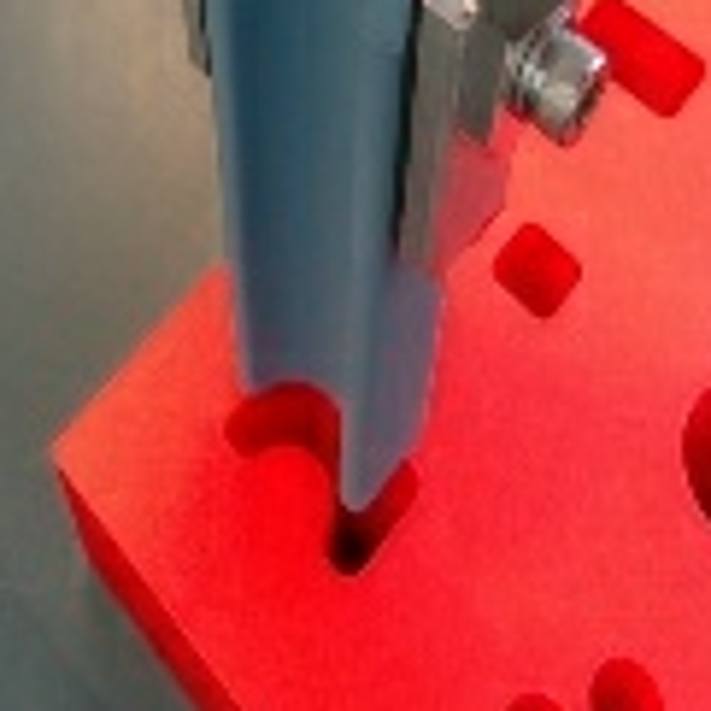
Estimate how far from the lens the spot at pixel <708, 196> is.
Maybe 9.9 inches.
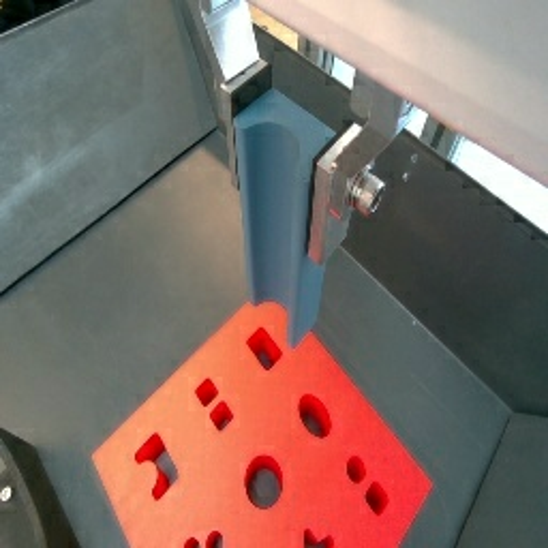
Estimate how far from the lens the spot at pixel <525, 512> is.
Maybe 11.9 inches.
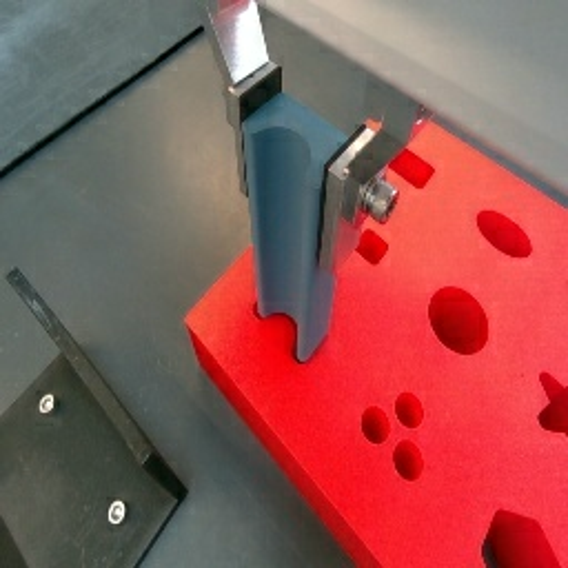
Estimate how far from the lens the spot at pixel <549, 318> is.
Maybe 8.2 inches.
